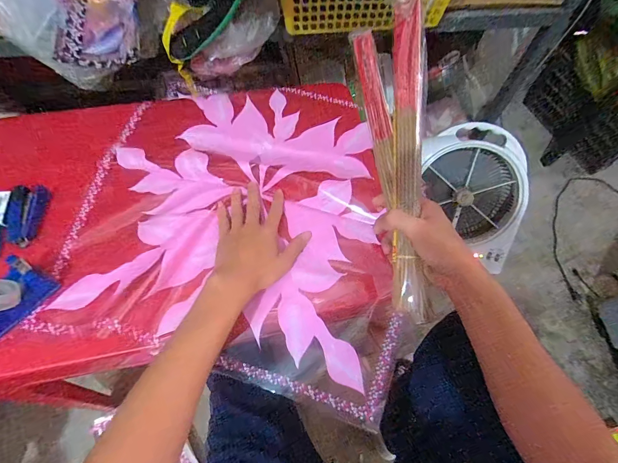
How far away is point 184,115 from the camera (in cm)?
58.1

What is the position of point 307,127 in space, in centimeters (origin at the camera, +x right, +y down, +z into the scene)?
(-0.1, -18.3, 58.3)

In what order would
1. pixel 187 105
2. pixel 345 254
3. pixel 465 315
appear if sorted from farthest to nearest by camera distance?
pixel 187 105, pixel 345 254, pixel 465 315

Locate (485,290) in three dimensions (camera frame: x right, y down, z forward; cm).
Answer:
(19.3, 6.5, 34.0)

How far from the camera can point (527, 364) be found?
0.33m

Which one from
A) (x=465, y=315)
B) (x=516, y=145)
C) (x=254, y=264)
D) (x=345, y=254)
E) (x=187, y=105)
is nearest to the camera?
(x=465, y=315)

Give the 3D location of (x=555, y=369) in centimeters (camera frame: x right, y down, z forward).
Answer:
(26.0, 14.6, 32.0)

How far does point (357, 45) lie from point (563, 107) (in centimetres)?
113.5

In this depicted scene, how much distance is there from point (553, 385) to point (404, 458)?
9.39 inches

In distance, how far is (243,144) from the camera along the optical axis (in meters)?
0.56

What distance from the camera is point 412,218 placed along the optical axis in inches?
14.31

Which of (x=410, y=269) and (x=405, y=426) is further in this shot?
(x=405, y=426)

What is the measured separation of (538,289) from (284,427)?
99.2cm

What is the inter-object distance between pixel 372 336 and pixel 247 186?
297 millimetres

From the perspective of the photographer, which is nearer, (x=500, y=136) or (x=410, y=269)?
(x=410, y=269)

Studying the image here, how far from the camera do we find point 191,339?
332 mm

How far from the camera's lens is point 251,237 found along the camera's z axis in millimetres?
436

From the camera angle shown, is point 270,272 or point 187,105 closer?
point 270,272

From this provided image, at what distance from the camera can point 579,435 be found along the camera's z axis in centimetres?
29.5

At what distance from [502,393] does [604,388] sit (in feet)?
2.92

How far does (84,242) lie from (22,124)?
25.3 centimetres

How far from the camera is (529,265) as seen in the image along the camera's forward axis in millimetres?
1053

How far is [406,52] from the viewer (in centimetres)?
38.7
